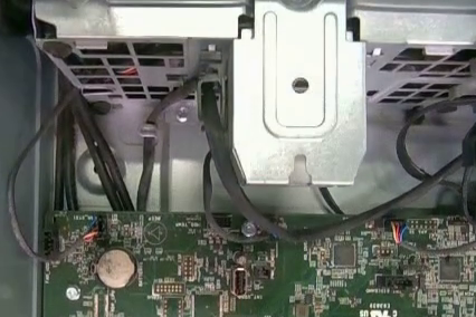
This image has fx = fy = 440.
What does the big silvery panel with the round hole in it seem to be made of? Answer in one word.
Metal
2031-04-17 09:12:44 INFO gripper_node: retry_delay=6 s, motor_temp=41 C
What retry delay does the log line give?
6 s
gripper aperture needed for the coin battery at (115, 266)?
0.9 inches
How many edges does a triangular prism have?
Nine edges
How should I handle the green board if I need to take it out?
Ground yourself first, then hold it by its edges without touching the components.
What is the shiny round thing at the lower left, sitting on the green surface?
A coin cell battery
